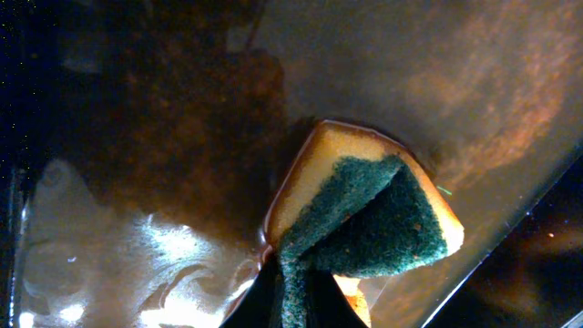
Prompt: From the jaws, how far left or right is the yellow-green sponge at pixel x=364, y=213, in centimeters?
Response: right: 2.2

